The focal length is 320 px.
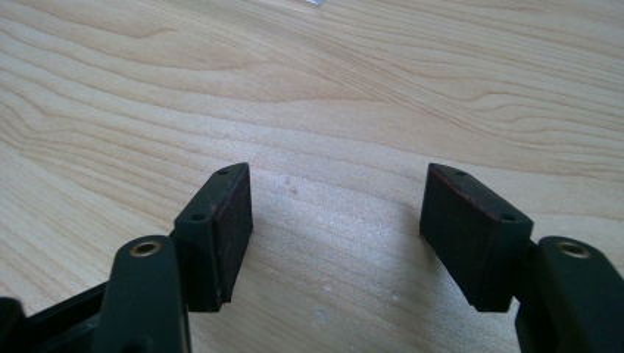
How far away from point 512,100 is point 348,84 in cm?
7.2

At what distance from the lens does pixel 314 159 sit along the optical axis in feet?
0.398

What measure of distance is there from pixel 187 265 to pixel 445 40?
0.154 meters

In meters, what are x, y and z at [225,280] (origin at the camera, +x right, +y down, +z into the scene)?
(-0.018, 0.023, 0.071)

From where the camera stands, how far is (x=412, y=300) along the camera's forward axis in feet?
0.319

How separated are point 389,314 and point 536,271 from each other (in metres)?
0.046

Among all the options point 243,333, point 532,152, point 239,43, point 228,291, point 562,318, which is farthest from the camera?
point 239,43

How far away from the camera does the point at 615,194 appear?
11.5cm

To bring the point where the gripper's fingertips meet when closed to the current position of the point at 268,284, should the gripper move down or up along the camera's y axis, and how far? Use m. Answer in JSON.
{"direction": "down", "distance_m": 0.030}

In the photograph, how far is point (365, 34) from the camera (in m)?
0.156

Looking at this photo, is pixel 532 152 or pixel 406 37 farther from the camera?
pixel 406 37

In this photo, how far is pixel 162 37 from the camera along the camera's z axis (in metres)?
0.154

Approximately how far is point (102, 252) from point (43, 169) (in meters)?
0.045

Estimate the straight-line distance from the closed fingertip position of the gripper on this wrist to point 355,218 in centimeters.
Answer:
1.3

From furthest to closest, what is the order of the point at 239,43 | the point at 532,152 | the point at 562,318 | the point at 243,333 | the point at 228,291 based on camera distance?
1. the point at 239,43
2. the point at 532,152
3. the point at 243,333
4. the point at 228,291
5. the point at 562,318

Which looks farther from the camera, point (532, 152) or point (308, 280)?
point (532, 152)

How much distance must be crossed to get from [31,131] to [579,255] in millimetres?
180

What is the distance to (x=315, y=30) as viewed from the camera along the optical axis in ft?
0.516

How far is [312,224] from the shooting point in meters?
0.109

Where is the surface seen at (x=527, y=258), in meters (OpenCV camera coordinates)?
(0.046, 0.017, 0.066)

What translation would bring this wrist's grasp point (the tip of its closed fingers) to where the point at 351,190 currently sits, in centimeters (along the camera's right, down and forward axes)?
(0.6, 0.1, 0.5)

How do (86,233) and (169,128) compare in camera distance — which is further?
(169,128)

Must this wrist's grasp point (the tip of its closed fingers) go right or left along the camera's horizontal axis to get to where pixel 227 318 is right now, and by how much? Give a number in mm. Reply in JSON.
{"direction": "left", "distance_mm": 33}

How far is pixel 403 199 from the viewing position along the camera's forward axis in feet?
0.374

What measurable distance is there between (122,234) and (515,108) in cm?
16.2

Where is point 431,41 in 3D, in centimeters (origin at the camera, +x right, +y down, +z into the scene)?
(6.0, -6.6, 15.4)

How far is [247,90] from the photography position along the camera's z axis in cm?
13.8
